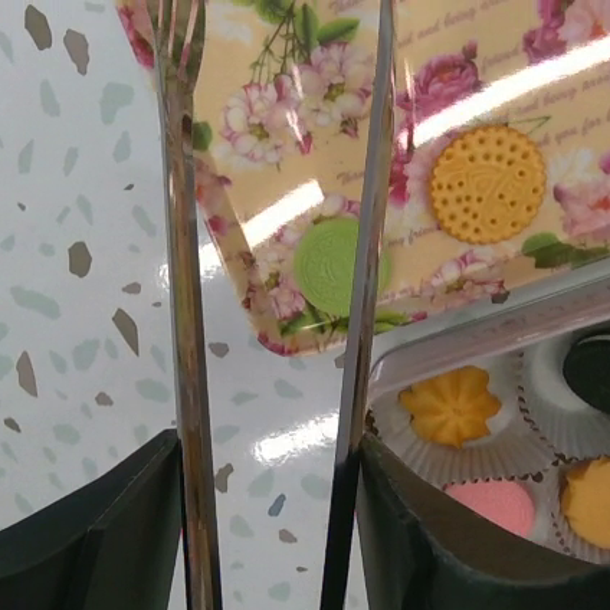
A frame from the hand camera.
If you extend the line from the green cookie at (324,258) through the orange cookie at (486,190) beyond the orange cookie at (486,190), does it keep heading left or right horizontally?
right
Suppose the green cookie at (324,258) stays put and the paper cup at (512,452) is blown away from it. Would the paper cup drift to the right in the photo?
yes
With the picture turned half a revolution, where would the orange cookie at (486,190) lie relative to the gripper, left or right?
left
From the camera's view, if the gripper moved a little leftward, would the space between it and the paper cup get smaller or larger?
larger
